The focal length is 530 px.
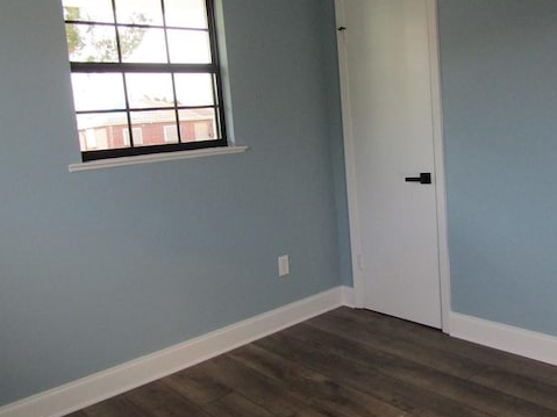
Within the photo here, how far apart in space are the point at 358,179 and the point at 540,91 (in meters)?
1.31

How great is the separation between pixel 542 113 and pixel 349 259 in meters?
1.65

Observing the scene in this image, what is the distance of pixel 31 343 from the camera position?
8.28ft

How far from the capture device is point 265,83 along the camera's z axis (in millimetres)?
3303

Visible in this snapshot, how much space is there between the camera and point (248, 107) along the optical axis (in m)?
3.23

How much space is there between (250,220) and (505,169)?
149 cm

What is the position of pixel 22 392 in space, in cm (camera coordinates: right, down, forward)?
(-120, 86, 252)

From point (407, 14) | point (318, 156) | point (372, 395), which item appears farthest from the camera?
point (318, 156)

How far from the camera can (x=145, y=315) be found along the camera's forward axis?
2897 millimetres

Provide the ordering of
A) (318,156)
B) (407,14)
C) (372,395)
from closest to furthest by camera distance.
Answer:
(372,395) < (407,14) < (318,156)

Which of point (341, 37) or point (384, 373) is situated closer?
point (384, 373)

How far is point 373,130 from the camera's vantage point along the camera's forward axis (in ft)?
11.1

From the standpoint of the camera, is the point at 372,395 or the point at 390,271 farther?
the point at 390,271

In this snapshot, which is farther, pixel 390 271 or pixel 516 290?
pixel 390 271

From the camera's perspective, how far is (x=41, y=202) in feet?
8.19

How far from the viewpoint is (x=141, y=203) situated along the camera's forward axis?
2817mm

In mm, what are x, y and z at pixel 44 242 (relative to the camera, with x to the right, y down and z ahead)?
(-1106, 159, 2521)

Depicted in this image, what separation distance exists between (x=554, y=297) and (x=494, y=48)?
1298mm

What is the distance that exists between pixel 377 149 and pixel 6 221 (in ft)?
7.05

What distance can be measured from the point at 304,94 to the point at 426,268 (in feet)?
4.51

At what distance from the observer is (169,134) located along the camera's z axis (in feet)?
9.81

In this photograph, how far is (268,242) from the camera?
3398 mm

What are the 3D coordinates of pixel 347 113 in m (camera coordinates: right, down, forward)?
(0.46, -0.64, 3.53)
